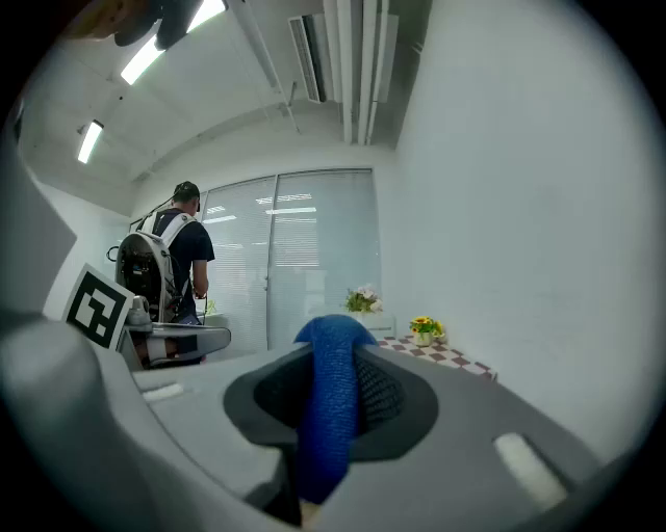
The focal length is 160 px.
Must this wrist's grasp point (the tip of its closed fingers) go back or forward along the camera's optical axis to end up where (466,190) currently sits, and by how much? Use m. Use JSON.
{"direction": "forward", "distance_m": 0.474}

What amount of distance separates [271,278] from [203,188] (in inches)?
65.82

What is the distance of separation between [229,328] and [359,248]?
1.577 meters

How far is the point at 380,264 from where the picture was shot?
54.34 inches

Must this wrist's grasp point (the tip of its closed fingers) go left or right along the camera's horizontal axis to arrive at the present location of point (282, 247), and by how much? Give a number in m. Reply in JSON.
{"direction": "left", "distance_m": 0.501}

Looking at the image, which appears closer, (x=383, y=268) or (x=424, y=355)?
(x=424, y=355)

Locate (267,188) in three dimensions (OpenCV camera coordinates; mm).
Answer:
(-746, -855, 1583)

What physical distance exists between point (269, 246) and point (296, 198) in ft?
1.869

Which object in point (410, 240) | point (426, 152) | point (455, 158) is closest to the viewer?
point (455, 158)

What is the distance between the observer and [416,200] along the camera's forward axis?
1.109 m

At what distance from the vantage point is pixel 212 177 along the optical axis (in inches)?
65.12

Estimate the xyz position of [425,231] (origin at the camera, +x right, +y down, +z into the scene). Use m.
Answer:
(0.645, -0.239, 1.017)

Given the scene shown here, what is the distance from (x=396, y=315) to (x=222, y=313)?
1.764 metres

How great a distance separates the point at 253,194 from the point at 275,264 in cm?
87.7

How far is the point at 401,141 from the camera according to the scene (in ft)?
4.210

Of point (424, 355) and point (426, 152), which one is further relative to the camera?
point (426, 152)

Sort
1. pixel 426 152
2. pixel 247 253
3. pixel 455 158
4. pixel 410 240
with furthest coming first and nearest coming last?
pixel 247 253
pixel 410 240
pixel 426 152
pixel 455 158

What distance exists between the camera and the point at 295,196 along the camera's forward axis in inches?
60.98

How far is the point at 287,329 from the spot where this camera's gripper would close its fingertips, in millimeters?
1455

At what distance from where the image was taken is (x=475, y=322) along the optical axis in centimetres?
53.8

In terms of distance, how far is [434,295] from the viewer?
0.889 meters

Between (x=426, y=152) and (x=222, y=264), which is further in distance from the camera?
(x=222, y=264)

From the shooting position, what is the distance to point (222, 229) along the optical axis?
61.61 inches

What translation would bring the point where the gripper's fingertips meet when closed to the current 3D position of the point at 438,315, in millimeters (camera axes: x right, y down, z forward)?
(635, 254, 718)

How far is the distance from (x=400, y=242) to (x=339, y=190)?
2.613 feet

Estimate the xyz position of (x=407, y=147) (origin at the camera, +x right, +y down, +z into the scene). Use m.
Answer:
(0.666, -1.079, 1.163)

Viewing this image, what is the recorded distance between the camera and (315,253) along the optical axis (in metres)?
1.454
